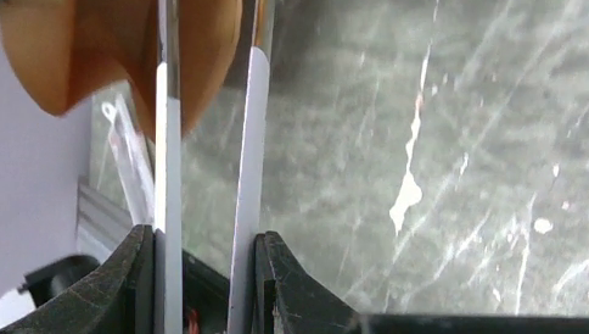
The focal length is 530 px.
Assess if the surface at x=521, y=220 is at a larger distance from the camera than the surface at x=26, y=301. -> No.
is the surface at x=115, y=280 nearer to camera compared to the surface at x=354, y=152 -> Yes.
Depth to the surface at x=501, y=228, please. Tell me briefly. -> About 29.9 centimetres from the camera.
Say which is more distant from the camera: the surface at x=375, y=71 or the surface at x=296, y=179. Tell me briefly. -> The surface at x=296, y=179 is the more distant one.
